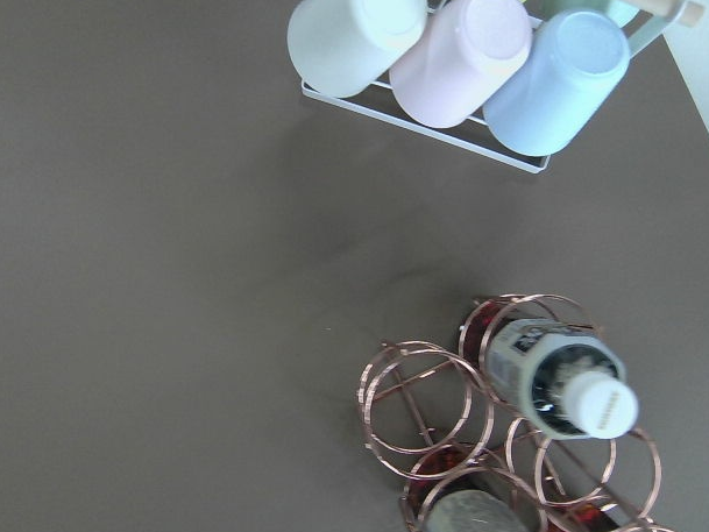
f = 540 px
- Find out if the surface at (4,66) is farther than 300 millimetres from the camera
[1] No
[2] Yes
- [2]
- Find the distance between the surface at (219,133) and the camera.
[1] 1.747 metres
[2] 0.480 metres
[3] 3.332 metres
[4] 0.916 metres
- [2]
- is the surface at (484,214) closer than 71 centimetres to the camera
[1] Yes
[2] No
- [1]
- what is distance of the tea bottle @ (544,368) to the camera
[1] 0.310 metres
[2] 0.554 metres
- [1]
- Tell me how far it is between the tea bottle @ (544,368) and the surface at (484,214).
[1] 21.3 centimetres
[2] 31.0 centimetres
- [1]
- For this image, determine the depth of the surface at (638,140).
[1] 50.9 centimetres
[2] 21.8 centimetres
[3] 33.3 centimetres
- [1]
